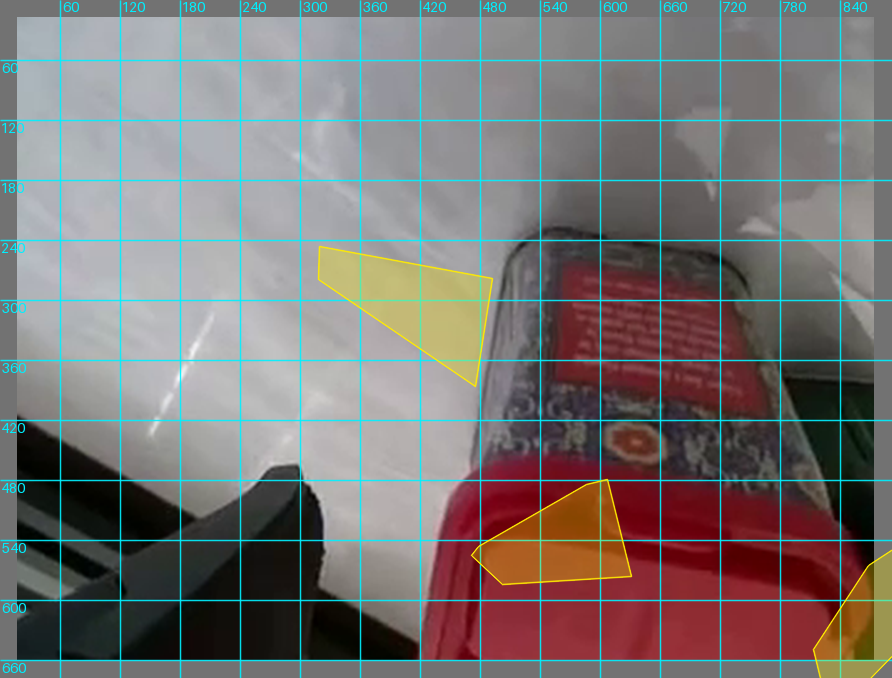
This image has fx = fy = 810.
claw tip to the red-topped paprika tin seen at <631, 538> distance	2.9 cm
